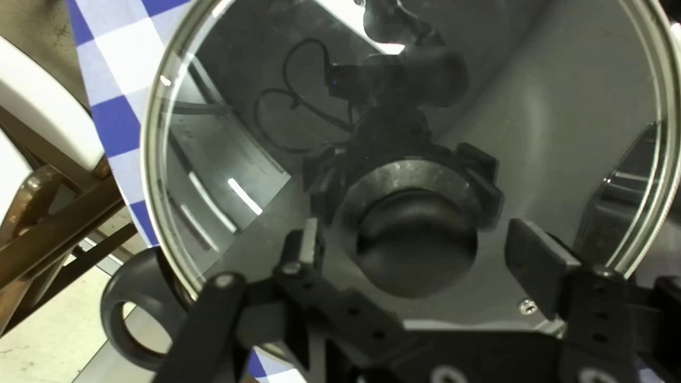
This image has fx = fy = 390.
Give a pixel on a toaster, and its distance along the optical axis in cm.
no toaster visible

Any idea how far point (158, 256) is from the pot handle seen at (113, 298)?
~3.8 cm

